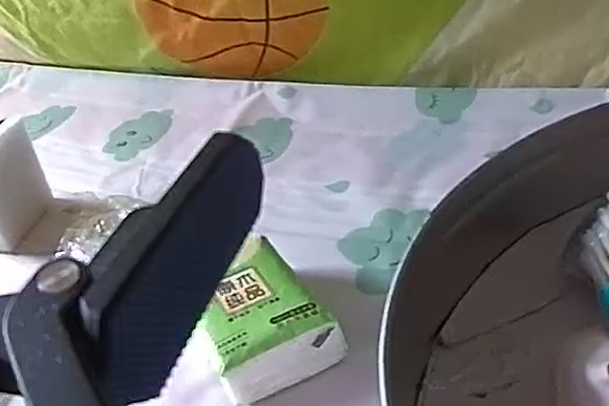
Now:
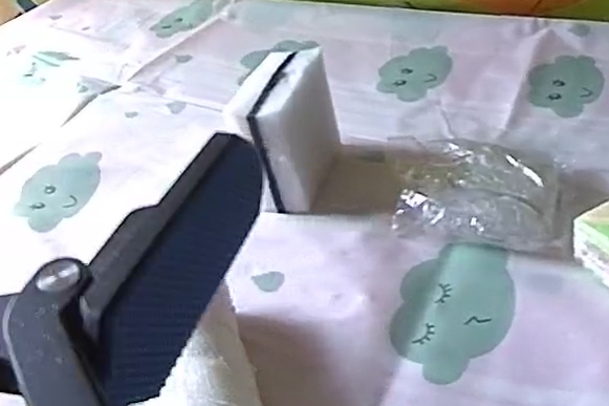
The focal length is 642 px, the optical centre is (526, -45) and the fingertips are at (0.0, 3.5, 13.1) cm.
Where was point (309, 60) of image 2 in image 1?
[10, 126]
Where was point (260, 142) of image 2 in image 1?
out of view
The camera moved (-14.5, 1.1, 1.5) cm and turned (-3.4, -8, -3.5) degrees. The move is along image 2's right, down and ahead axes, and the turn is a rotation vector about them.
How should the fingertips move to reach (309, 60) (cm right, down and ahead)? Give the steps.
Match in image 1: (10, 126)
Lens distortion: too large to triangulate
Estimated depth ≈ 27.6 cm
Right of the camera ≈ -9.8 cm
Down from the camera ≈ 4.7 cm
From the fingertips = (right, down, depth) - fingertips = (-9.8, 4.7, 27.6) - (0.0, 3.5, 13.1) = (-9.8, 1.2, 14.5) cm
Is that point where the fingertips would close? no
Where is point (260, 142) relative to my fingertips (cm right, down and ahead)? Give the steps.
Match in image 1: out of view, so can't triangulate
Estimated depth ≈ 23.9 cm
Right of the camera ≈ -10.9 cm
Down from the camera ≈ 7.6 cm
From the fingertips = (right, down, depth) - fingertips = (-10.9, 7.6, 23.9) - (0.0, 3.5, 13.1) = (-10.9, 4.1, 10.8) cm
Is that point where the fingertips would close? no
